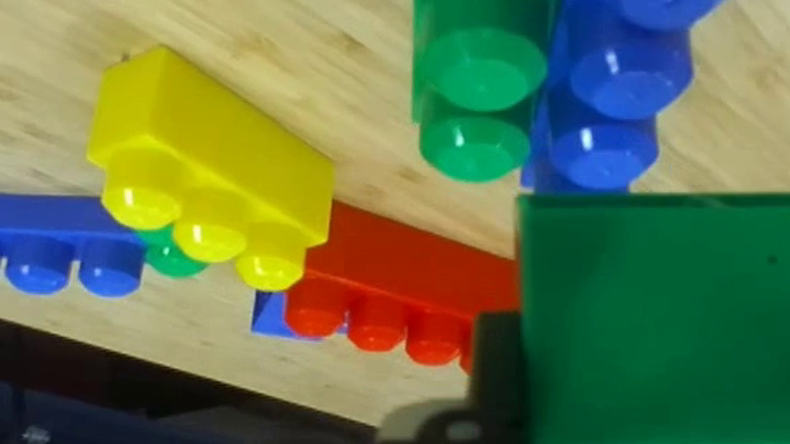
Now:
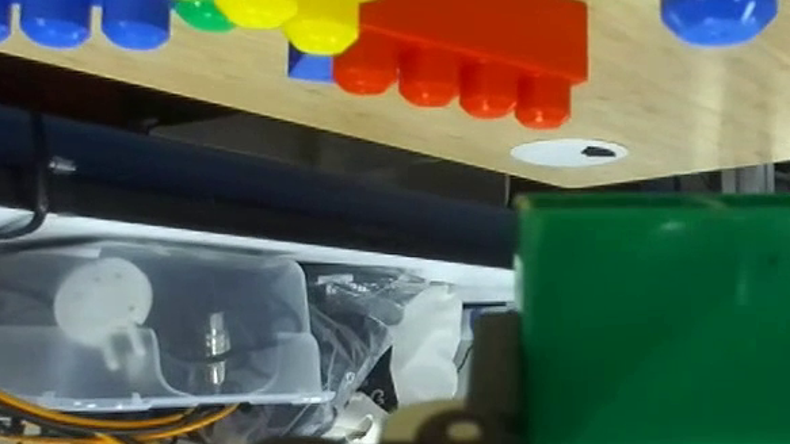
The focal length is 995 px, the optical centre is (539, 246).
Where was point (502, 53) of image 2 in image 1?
[445, 304]
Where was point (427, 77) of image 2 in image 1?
[374, 323]
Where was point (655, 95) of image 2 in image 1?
hidden
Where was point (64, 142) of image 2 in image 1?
[42, 414]
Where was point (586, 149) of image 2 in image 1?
hidden
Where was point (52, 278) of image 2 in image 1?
out of view
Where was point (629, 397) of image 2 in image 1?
moved
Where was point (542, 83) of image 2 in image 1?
hidden
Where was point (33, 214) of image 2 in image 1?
out of view
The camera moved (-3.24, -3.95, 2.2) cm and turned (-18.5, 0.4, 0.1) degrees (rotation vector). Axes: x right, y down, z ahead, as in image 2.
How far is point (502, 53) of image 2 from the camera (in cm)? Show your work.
In image 1: (445, 304)
Lens distortion: small
Corrected for the turn = (445, 304) rotated by (18.5, -0.4, -0.1) degrees = (434, -24)
Shift in y = -24 - 53 = -77 px
Pixels from centre = -24 - 246 = -270 px
Depth = (focal length × move down - pixels from centre × move ahead) / shift = (995 × (-3.95) - (-270) × 2.2) / (-77) = (-3930.25 - (-594)) / (-77) = -3336.25 / (-77) = 43.3 cm
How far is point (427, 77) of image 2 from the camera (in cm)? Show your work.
In image 1: (374, 323)
Lens distortion: small
Corrected for the turn = (374, 323) rotated by (18.5, -0.4, -0.1) degrees = (362, -3)
Shift in y = -3 - 77 = -80 px
Pixels from centre = -3 - 246 = -249 px
Depth = (focal length × move down - pixels from centre × move ahead) / shift = (995 × (-3.95) - (-249) × 2.2) / (-80) = (-3930.25 - (-547.8)) / (-80) = -3382.45 / (-80) = 42.3 cm
